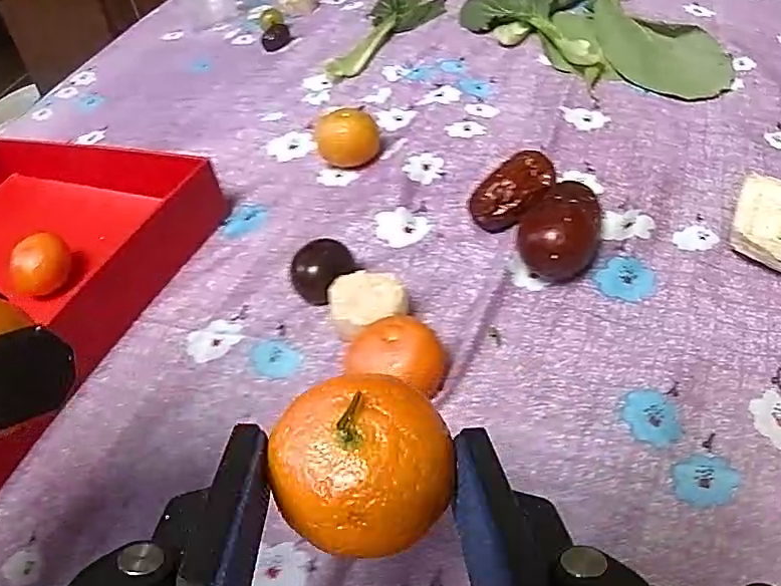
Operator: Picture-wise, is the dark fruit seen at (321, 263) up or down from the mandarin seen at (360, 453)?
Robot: up
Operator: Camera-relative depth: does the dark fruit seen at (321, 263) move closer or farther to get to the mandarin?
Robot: closer
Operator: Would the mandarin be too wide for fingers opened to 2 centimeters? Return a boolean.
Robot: true
